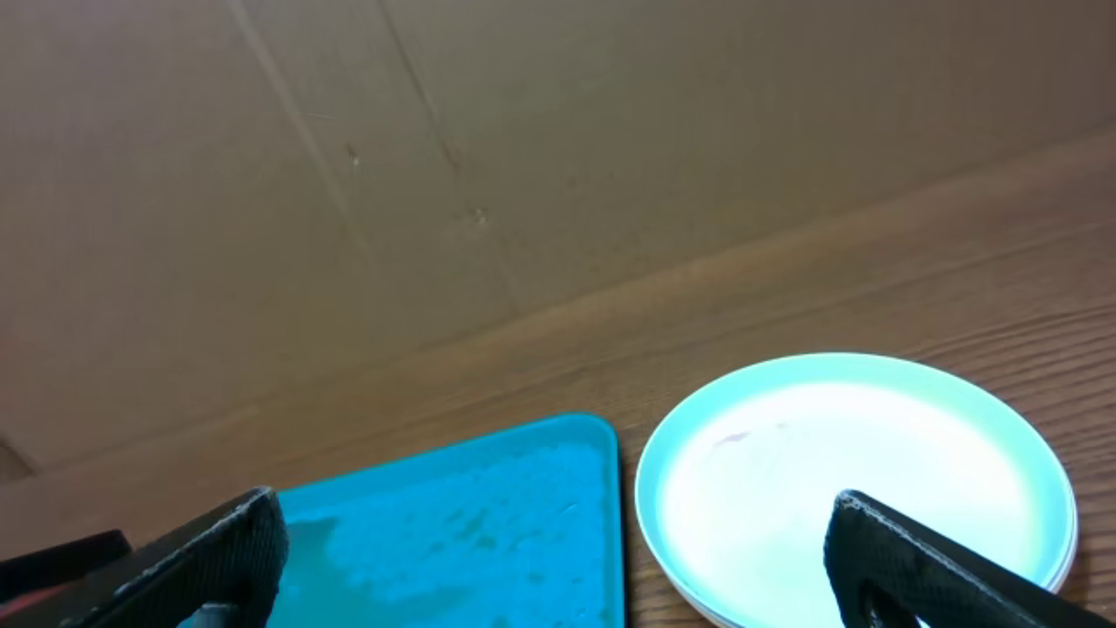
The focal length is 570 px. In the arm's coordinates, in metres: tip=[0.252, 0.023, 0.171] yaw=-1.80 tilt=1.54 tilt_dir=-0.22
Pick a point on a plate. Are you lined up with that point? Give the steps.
Plate: pixel (820, 424)
Going straight down, the gripper lands: below the picture
Gap right in the picture ≈ 0.094 m
Gap up in the picture ≈ 0.195 m
Picture right, in the arm's axes = (cos(yaw), sin(yaw)) = (cos(-1.80), sin(-1.80)) = (-0.227, -0.974)
Picture up, in the arm's axes = (-sin(yaw), cos(yaw)) = (0.974, -0.227)
Move = gap right × picture right + gap up × picture up = 0.094 × (-0.227, -0.974) + 0.195 × (0.974, -0.227) = (0.169, -0.136) m
Target = tip + move = (0.252, 0.023) + (0.169, -0.136) = (0.421, -0.113) m
Length of the move = √(0.169² + (-0.136)²) = 0.217 m
Lined up (within 0.02 m)? 0.217 ≥ 0.02, so no
